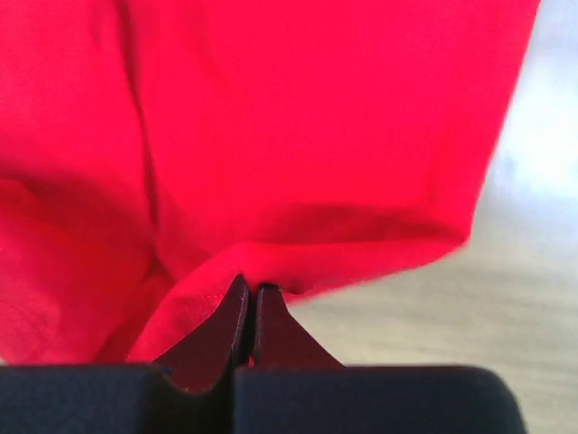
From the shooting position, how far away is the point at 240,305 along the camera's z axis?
11.6cm

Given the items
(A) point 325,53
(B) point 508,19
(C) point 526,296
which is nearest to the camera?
(B) point 508,19

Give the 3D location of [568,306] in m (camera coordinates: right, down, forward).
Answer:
(0.112, 0.036, 0.185)

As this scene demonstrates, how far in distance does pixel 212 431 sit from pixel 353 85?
5.59 inches

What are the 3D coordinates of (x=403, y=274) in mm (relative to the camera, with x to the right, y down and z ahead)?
(49, 25, 197)

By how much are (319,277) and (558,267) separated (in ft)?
0.31

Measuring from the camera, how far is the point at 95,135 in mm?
202

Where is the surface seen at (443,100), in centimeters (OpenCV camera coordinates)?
(5.4, -4.1, 16.2)

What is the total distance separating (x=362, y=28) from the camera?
16.0cm

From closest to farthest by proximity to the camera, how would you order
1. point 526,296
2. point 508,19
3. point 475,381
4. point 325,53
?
point 475,381 < point 508,19 < point 325,53 < point 526,296

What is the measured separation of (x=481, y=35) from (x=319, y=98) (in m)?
0.06

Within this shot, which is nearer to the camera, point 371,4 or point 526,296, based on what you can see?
point 371,4

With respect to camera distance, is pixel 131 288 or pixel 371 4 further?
pixel 131 288

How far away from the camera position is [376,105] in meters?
0.17

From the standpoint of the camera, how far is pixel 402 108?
0.17 meters

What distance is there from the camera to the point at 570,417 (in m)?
0.21

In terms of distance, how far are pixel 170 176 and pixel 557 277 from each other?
0.540 feet

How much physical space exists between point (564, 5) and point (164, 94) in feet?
0.48

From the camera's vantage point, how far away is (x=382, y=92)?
167 mm

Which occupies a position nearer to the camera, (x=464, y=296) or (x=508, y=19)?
(x=508, y=19)

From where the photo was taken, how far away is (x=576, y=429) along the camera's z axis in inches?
8.21

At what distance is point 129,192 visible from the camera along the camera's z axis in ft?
0.68
